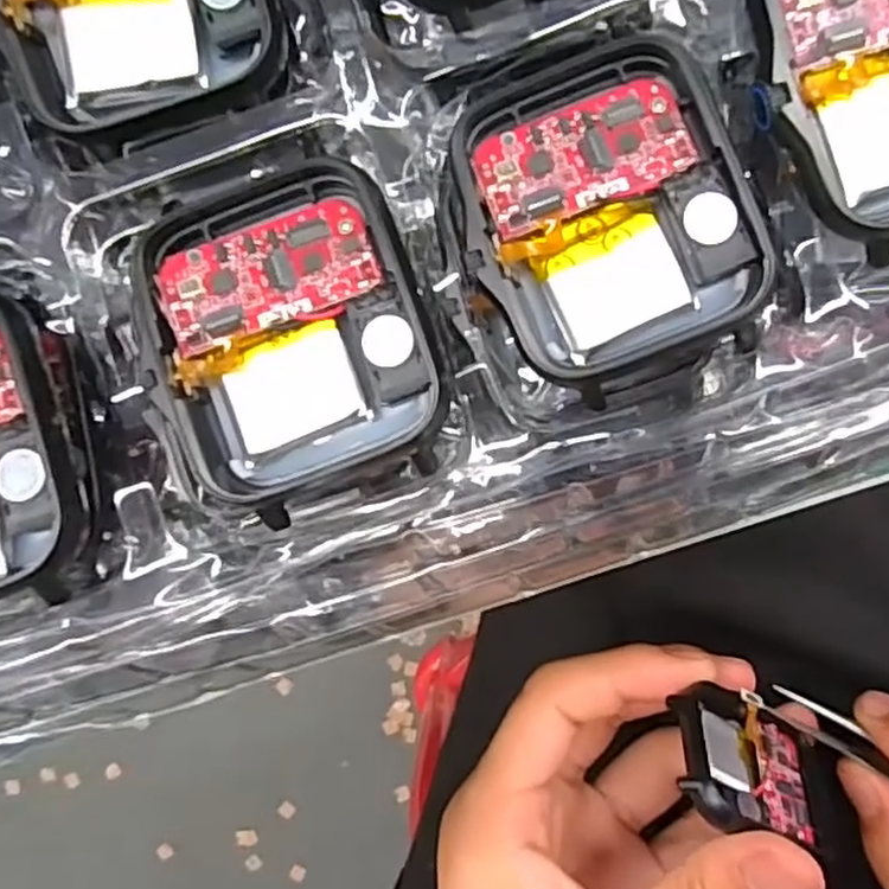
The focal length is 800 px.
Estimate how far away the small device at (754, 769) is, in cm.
20.3
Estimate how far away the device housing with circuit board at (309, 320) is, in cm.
11.4
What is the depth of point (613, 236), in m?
0.110
